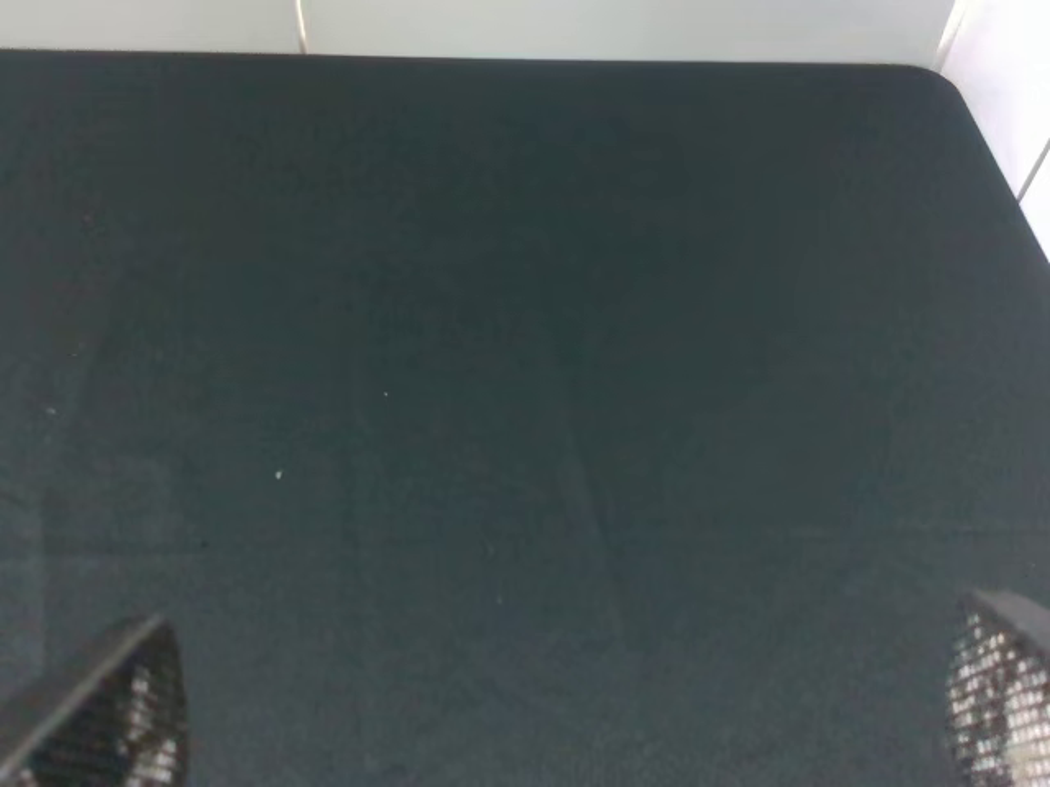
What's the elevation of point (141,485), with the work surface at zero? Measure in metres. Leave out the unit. 0.00
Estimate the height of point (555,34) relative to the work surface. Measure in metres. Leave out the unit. 0.02
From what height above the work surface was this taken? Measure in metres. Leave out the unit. 0.37
